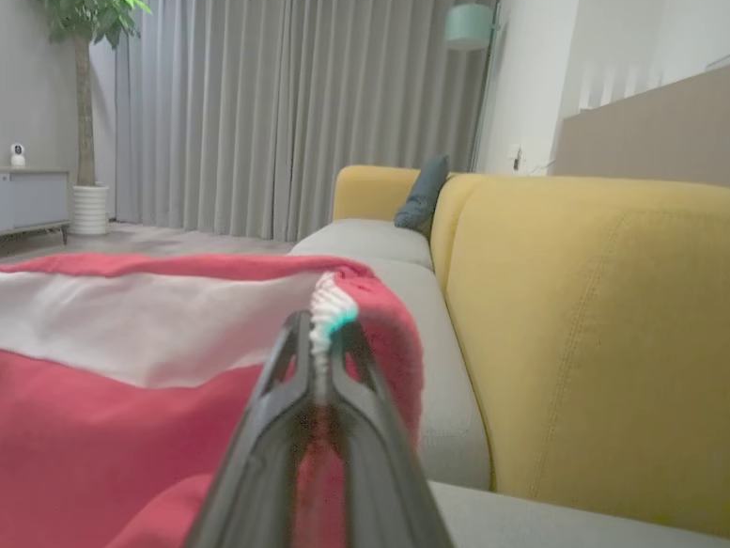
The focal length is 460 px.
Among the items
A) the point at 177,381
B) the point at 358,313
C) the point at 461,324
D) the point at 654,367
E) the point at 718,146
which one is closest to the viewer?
the point at 358,313

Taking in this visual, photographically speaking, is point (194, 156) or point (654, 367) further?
point (194, 156)

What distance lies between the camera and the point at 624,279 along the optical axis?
0.50 metres

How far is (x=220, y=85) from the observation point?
3.73 meters

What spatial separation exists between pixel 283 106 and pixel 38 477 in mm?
3911

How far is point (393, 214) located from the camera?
9.353 feet

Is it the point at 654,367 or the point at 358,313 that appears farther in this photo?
the point at 654,367

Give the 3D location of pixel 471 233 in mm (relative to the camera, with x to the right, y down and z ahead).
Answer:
(276, -105, 1256)

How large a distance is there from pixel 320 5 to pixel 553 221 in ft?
11.85

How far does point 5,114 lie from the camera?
266.6 cm

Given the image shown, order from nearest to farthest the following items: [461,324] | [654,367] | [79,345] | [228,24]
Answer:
[79,345]
[654,367]
[461,324]
[228,24]

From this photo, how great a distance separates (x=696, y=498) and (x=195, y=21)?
4.24 meters

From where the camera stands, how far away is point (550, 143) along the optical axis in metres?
1.79

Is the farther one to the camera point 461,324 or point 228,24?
point 228,24

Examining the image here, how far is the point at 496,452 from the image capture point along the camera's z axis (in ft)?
2.15

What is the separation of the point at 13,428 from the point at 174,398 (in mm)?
71

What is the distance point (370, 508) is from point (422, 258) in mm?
1788

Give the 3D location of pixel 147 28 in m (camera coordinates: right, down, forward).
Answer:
(-1.794, -2.029, 3.672)

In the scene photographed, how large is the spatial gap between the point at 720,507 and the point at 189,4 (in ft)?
14.21

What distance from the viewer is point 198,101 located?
12.345ft

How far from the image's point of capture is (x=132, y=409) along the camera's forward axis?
4.93 inches

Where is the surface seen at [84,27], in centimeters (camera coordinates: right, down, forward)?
(-189.7, -167.4, 295.6)

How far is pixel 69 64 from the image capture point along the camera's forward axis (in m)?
3.17
